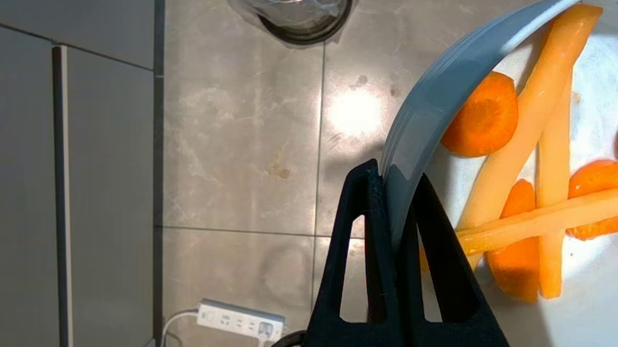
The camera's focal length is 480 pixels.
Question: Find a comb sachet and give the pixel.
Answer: Not found.

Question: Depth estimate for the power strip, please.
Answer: About 114.7 centimeters.

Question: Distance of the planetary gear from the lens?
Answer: Not in the image.

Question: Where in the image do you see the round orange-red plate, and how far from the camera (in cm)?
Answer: No round orange-red plate in this image.

